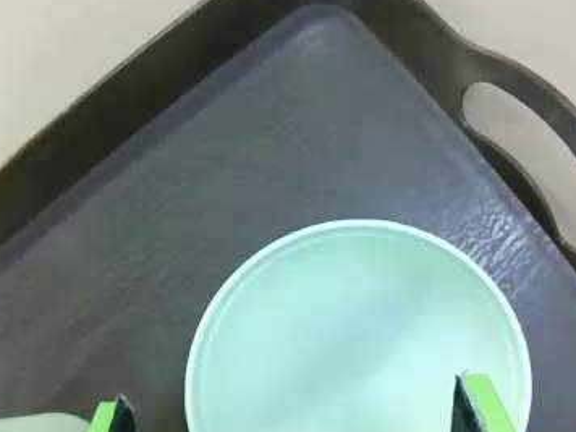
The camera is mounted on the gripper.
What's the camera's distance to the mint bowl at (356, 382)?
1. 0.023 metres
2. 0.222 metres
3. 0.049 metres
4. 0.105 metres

2

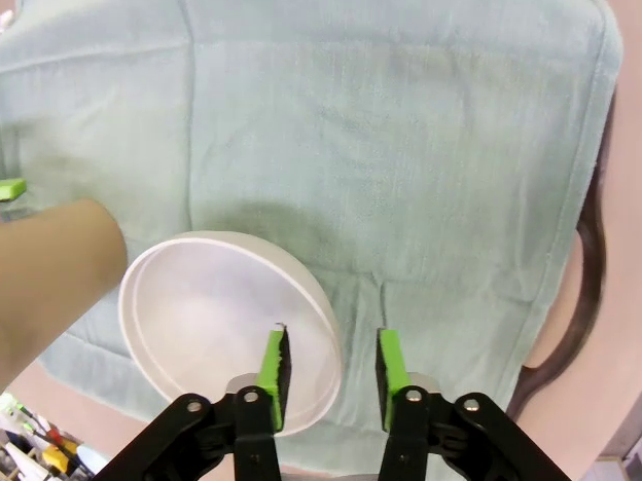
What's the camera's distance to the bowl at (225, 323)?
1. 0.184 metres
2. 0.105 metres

1

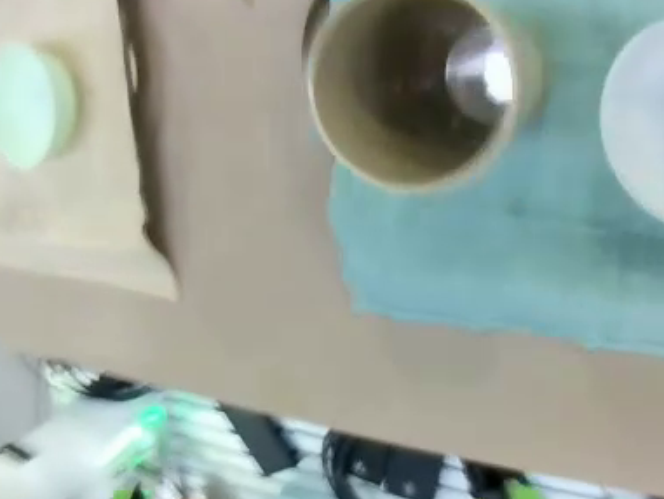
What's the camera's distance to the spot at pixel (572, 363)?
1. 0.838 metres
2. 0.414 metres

2

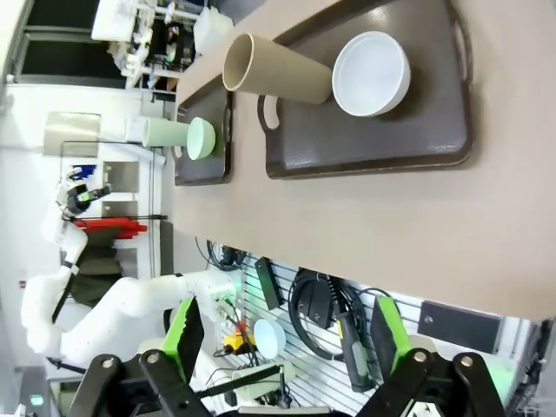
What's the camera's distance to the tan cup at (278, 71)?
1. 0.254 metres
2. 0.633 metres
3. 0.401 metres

3

